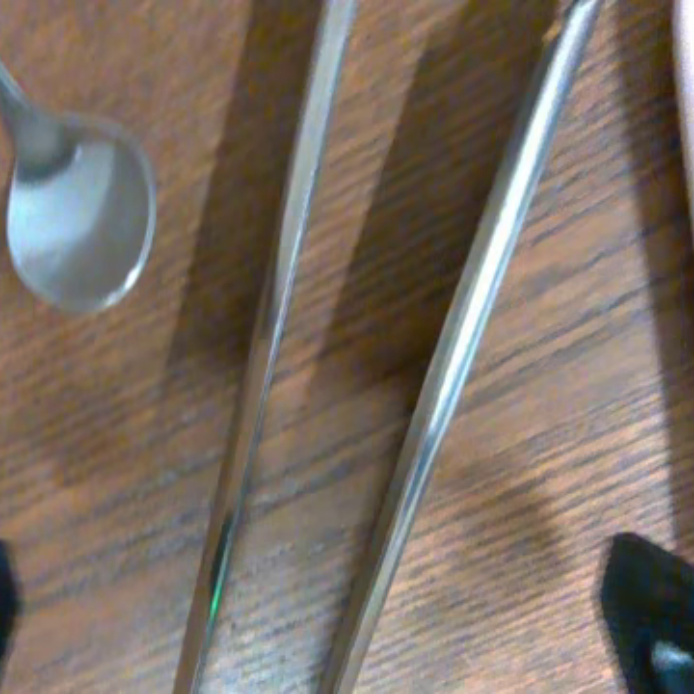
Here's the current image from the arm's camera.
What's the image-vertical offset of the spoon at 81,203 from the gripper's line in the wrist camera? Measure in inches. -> 1.8 inches up in the wrist view.
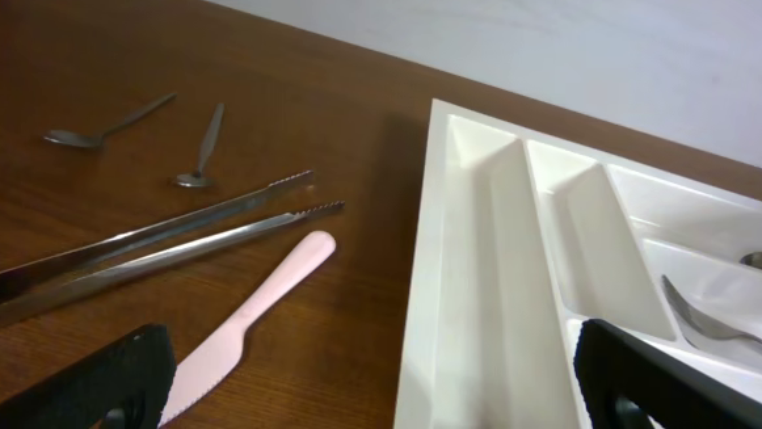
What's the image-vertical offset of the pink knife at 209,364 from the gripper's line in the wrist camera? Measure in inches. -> 4.2 inches down in the wrist view.
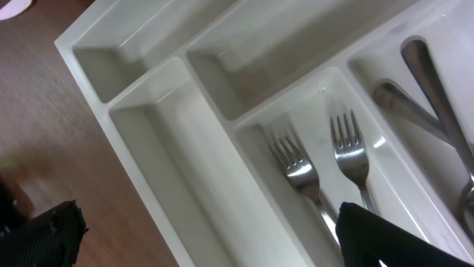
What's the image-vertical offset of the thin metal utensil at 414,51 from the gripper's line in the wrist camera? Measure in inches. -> 1.1 inches up in the wrist view.
